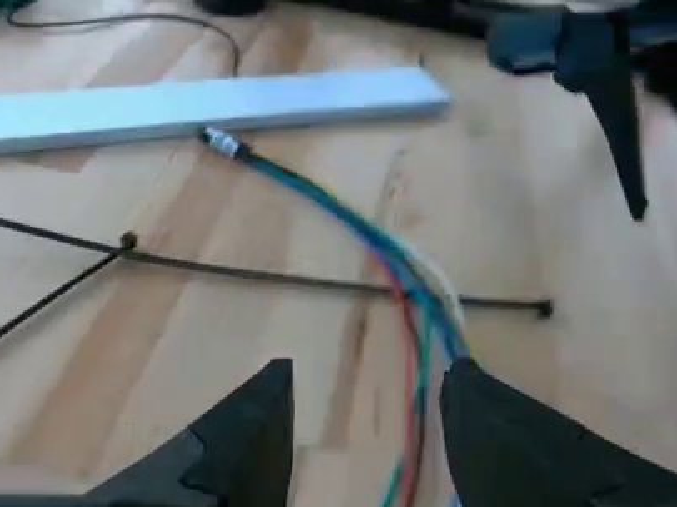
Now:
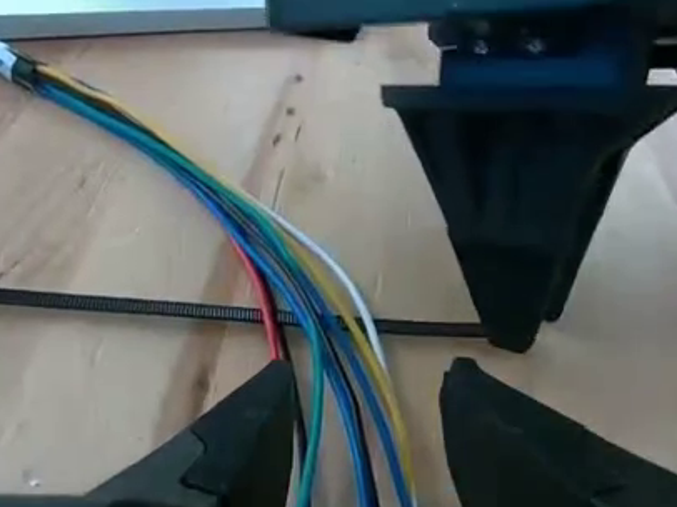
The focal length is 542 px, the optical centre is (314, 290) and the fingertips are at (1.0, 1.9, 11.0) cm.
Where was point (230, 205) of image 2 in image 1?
[370, 231]
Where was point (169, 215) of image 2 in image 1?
[335, 236]
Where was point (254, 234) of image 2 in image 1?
[385, 247]
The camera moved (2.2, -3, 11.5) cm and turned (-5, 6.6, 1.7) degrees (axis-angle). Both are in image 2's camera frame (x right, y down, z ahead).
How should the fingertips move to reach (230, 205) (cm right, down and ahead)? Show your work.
In image 1: (370, 231)
Lens distortion: small
With the camera's turn undone = (370, 231) rotated by (5, -6.6, -1.7) degrees = (305, 182)
Parallax in x = 305 − 230 = 75 px
Pixels from centre = 305 − 314 = -9 px
Depth = (focal length × move right − pixels from centre × move ahead) ÷ parallax = (542 × 2.2 − (-9) × 11.5) ÷ 75 = (1192.4 − (-103.5)) ÷ 75 = 1295.9 ÷ 75 = 17.3 cm
Right of the camera = (x − centre x) × depth ÷ focal length = (230 − 314) × 17.3 ÷ 542 = -2.7 cm
Down from the camera = (y − centre y) × depth ÷ focal length = (205 − 290) × 17.3 ÷ 542 = -2.7 cm
Offset = (right, down, depth) − fingertips = (-2.7, -2.7, 17.3) − (1.0, 1.9, 11.0) = (-3.7, -4.6, 6.3) cm
If I closed now, would that point be between the fingertips? no
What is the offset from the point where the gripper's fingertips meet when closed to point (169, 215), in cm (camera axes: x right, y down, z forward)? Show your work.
In image 1: (335, 236)
Lens distortion: small
With the camera's turn undone = (335, 236) rotated by (5, -6.6, -1.7) degrees = (270, 188)
Parallax in x = 270 − 169 = 101 px
Pixels from centre = 270 − 314 = -44 px
Depth = (focal length × move right − pixels from centre × move ahead) ÷ parallax = (542 × 2.2 − (-44) × 11.5) ÷ 101 = (1192.4 − (-506)) ÷ 101 = 1698.4 ÷ 101 = 16.8 cm
Right of the camera = (x − centre x) × depth ÷ focal length = (169 − 314) × 16.8 ÷ 542 = -4.5 cm
Down from the camera = (y − centre y) × depth ÷ focal length = (215 − 290) × 16.8 ÷ 542 = -2.3 cm
Offset = (right, down, depth) − fingertips = (-4.5, -2.3, 16.8) − (1.0, 1.9, 11.0) = (-5.5, -4.2, 5.8) cm
If I closed now, would that point be between the fingertips? no
